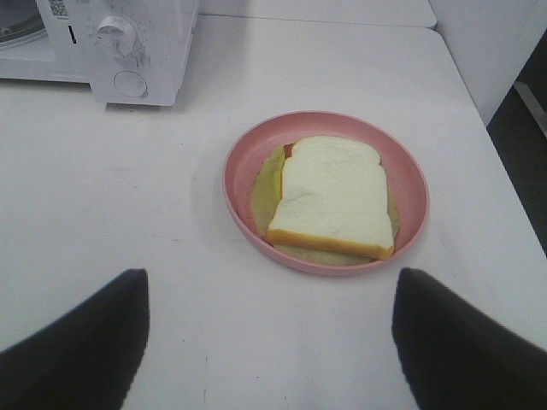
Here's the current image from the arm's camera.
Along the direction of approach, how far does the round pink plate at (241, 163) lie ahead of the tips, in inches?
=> 13.4 in from the fingertips.
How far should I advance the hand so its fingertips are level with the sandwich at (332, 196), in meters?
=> Around 0.262 m forward.
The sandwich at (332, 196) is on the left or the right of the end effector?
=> Should be right.
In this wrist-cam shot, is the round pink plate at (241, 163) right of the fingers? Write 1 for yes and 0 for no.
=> 0
